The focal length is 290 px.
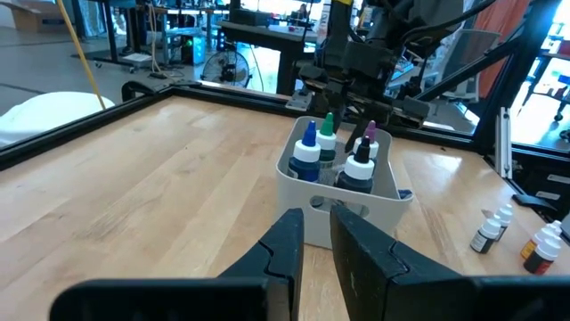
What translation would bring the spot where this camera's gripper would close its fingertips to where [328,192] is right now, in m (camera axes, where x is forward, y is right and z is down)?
(0.159, 0.028, 0.008)

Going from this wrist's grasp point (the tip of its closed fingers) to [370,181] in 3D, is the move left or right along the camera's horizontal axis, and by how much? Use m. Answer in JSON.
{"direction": "right", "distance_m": 0.073}

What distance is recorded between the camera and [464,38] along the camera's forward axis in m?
2.69

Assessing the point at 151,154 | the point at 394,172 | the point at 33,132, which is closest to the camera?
the point at 151,154

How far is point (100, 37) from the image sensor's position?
4.09 m

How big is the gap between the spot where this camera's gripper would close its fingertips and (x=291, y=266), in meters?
0.05

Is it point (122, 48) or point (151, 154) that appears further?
point (122, 48)

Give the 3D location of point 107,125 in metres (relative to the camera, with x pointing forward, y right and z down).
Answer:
(0.508, -0.319, -0.068)

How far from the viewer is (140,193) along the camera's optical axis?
35.1 centimetres

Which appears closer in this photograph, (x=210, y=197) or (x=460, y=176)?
(x=210, y=197)

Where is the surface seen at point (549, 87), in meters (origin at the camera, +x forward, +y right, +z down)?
(3.513, 3.219, -0.929)

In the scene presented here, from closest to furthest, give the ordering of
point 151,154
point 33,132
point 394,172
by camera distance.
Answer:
1. point 151,154
2. point 394,172
3. point 33,132

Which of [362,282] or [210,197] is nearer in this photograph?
[362,282]

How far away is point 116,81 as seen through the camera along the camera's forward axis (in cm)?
322.3

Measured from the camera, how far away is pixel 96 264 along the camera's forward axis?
0.25m

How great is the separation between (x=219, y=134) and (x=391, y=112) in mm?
309

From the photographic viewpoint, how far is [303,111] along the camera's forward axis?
661 mm

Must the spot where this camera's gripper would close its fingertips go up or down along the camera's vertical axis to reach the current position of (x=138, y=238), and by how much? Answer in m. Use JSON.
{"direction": "down", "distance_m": 0.056}

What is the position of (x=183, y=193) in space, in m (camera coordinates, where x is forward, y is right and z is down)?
(0.364, -0.132, 0.037)

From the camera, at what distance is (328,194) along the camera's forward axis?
27.1cm

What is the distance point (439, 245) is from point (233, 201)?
0.25 meters

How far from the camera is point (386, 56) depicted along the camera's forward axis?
0.33 meters

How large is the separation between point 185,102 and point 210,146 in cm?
24.4

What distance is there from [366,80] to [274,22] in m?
1.07

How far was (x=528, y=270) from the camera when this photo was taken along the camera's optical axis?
1.048ft

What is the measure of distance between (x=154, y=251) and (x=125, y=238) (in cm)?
3.6

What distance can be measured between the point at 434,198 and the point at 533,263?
14.3cm
